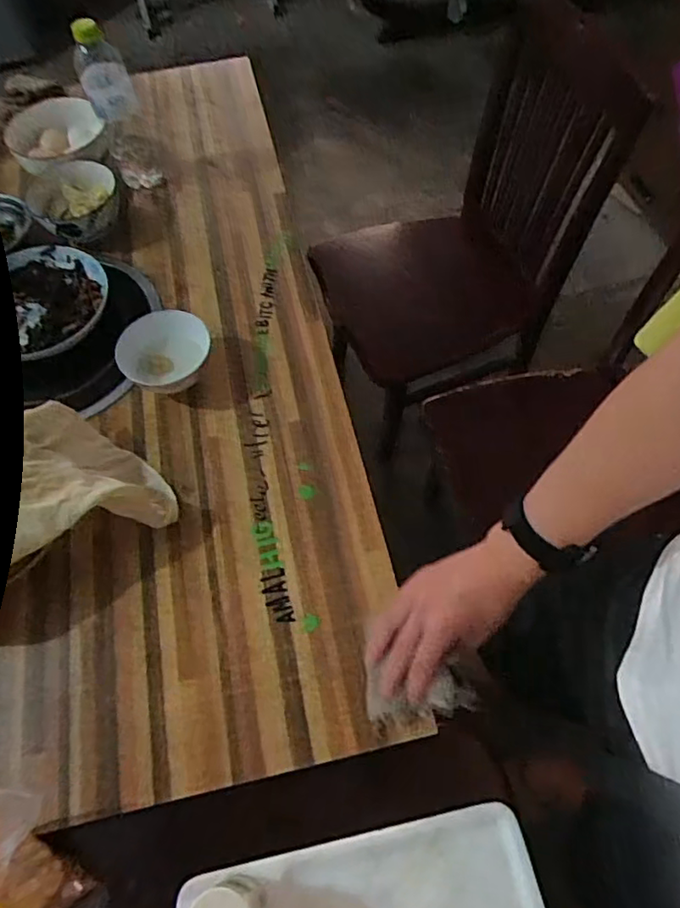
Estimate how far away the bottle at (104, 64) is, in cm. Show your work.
Edges: (78, 18), (122, 121)
Real size ~ 15.7 cm
Apparent size = sqrt((122 - 78)**2 + (121 - 18)**2) = 112 px
Focal length ~ 600 px
Distance from the camera = focal length * real size / apparent size = 600 * 15.7 / 112 = 84.1 cm
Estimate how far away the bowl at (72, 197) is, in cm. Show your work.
Edges: (24, 200), (120, 200)
Real size ~ 14.3 cm
Apparent size = 120 - 24 = 96 px
Distance from the camera = focal length * real size / apparent size = 600 * 14.3 / 96 = 89.4 cm
